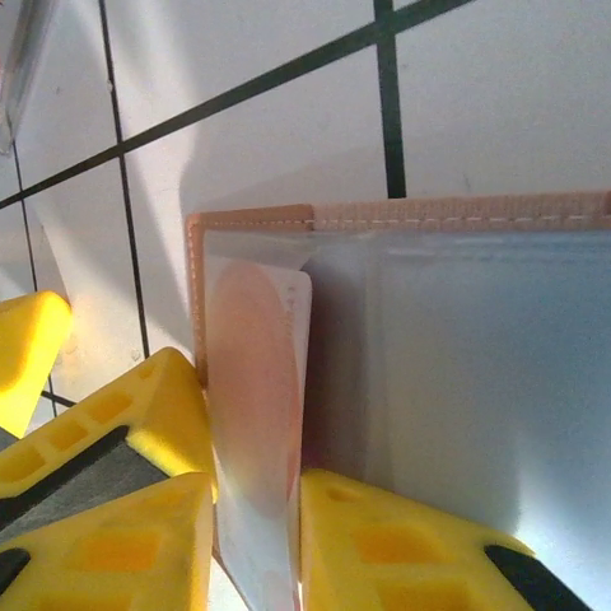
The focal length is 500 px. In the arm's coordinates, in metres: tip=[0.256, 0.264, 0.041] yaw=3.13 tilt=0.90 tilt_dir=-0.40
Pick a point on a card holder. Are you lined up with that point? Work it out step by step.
Card holder: at (476, 381)
Where the gripper would land if lowered vertically: (290, 478)
Error right in the image ~ 0.030 m
Error up in the image ~ 0.024 m
Image right, in the arm's axes = (cos(yaw), sin(yaw)) = (cos(3.13), sin(3.13)) = (-1.000, 0.012)
Image up, in the arm's axes = (-sin(yaw), cos(yaw)) = (-0.012, -1.000)
Move = error right * image right + error up * image up = 0.030 * (-1.000, 0.012) + 0.024 * (-0.012, -1.000) = (-0.030, -0.024) m
Goal = tip + move = (0.256, 0.264) + (-0.030, -0.024) = (0.226, 0.240) m
Length of the move = sqrt((-0.030)**2 + (-0.024)**2) = 0.038 m
Lined up (within 0.02 m)? 0.038 >= 0.02, so no
